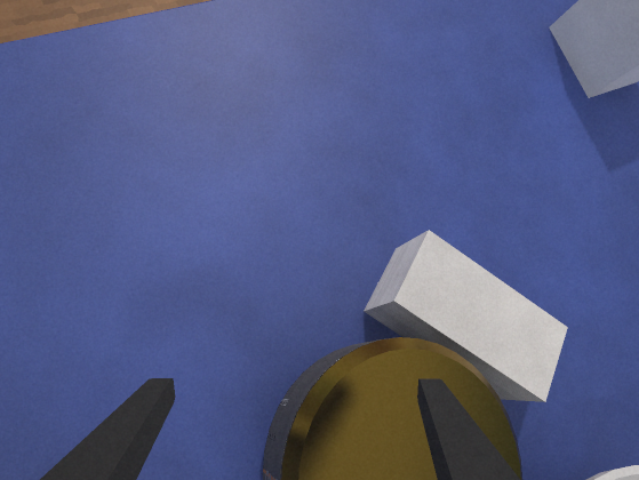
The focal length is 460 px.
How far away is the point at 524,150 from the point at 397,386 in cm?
15.8

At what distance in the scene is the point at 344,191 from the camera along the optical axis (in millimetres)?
201

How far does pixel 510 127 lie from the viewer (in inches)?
9.58

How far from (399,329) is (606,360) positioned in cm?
11.5

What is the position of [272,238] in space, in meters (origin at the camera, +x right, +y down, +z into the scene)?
(-0.019, -0.001, 0.185)

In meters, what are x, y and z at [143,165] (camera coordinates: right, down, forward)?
(-0.067, -0.029, 0.177)

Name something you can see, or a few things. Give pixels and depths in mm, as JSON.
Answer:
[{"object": "can", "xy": [372, 431], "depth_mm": 140}, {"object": "block", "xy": [469, 317], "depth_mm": 170}]

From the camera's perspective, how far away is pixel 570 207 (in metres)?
0.24

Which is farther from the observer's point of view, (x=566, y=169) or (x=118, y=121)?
(x=566, y=169)

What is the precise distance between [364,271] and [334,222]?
2.4 cm

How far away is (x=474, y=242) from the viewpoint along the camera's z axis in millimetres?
215

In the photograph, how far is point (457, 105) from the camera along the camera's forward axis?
0.24 meters

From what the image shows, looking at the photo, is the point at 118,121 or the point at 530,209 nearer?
the point at 118,121

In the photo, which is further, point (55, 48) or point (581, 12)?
point (581, 12)

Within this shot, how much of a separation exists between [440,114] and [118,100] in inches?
5.84

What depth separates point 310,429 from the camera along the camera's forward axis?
13.5cm

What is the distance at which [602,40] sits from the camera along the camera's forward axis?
0.25 metres

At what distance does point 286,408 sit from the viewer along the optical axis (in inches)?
6.00
